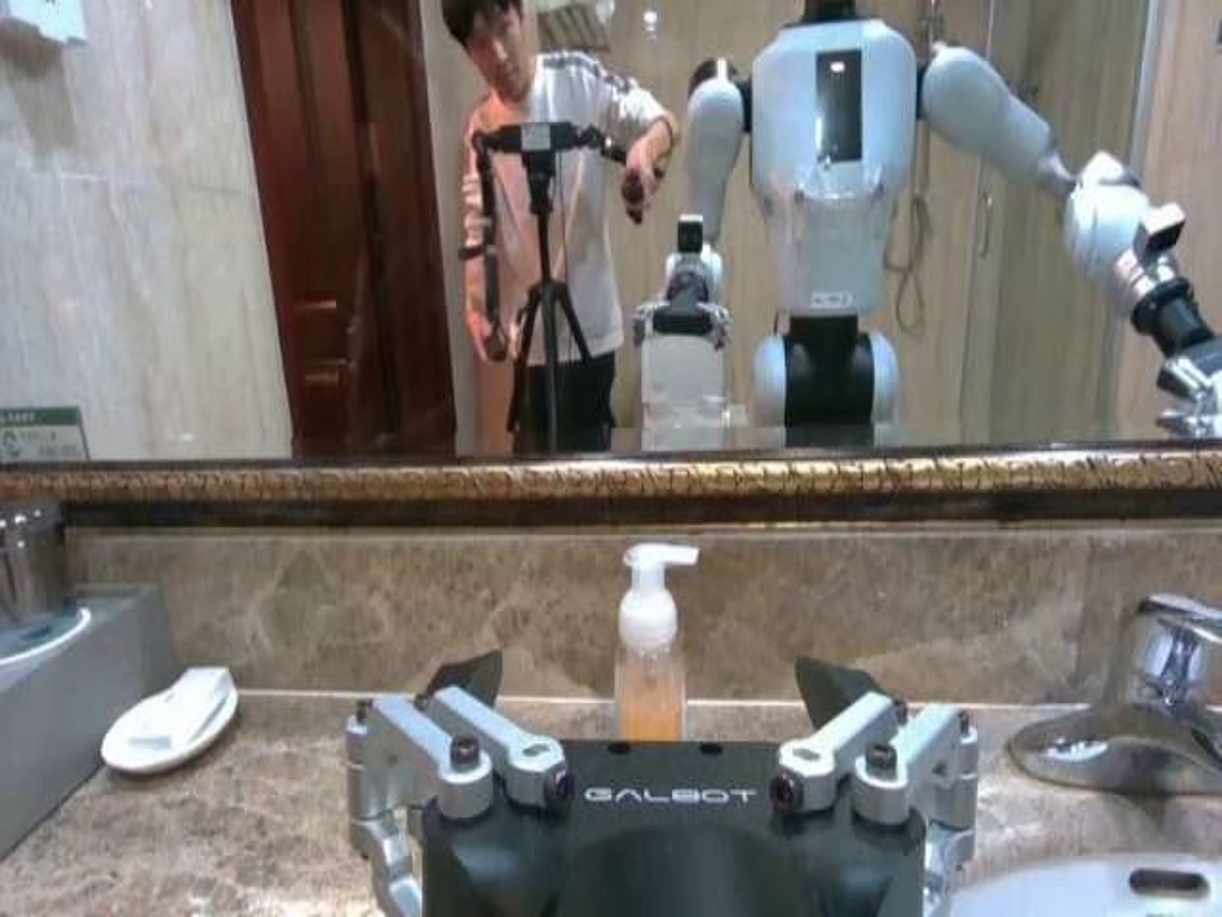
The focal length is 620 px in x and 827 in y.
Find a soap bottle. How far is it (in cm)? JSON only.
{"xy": [652, 692], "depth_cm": 43.0}
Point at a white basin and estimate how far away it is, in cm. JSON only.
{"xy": [1100, 883], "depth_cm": 43.7}
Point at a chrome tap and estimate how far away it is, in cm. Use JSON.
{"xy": [1152, 736], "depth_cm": 41.2}
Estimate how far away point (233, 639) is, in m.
0.585
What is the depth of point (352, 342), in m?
1.793
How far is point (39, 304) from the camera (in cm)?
72.5
